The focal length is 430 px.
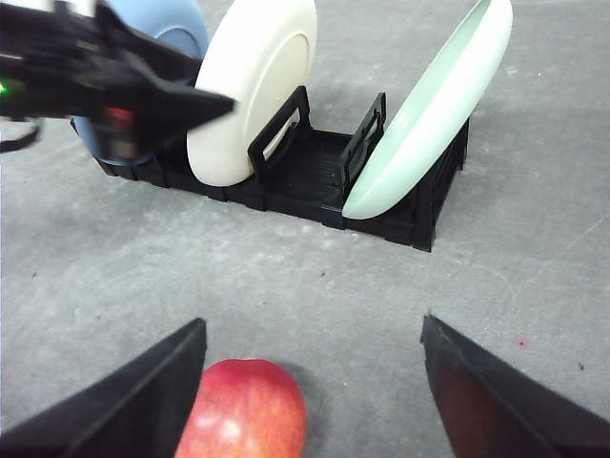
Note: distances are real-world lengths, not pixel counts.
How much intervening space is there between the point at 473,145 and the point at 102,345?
1.285 feet

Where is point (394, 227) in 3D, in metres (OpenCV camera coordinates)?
(0.068, 0.000, 0.365)

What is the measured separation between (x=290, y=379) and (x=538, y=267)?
0.685 feet

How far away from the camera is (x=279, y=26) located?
0.330 metres

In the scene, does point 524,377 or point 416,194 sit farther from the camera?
point 416,194

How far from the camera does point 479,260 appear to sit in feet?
1.143

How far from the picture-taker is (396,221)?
1.183ft

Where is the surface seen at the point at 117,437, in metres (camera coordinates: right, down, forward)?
(-0.035, 0.038, 0.078)

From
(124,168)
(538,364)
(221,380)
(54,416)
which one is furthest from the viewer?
(124,168)

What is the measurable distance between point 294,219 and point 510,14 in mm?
240

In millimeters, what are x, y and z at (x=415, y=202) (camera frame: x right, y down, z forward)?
(79, -19, 335)

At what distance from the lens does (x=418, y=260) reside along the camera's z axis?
360 millimetres

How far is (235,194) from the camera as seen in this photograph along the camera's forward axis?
1.435 ft

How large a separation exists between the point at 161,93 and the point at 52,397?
25.4cm

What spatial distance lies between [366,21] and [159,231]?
0.451m

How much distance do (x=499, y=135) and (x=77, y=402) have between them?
446mm

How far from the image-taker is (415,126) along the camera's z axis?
255 millimetres

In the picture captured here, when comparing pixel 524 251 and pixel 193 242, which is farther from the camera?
pixel 193 242

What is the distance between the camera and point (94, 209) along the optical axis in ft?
1.594

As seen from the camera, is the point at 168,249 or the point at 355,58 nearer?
the point at 168,249

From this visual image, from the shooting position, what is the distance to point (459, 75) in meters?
0.246

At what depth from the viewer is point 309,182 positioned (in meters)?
0.440

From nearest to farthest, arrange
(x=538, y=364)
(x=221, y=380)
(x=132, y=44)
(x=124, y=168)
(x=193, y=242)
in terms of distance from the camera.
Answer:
(x=221, y=380), (x=538, y=364), (x=132, y=44), (x=193, y=242), (x=124, y=168)
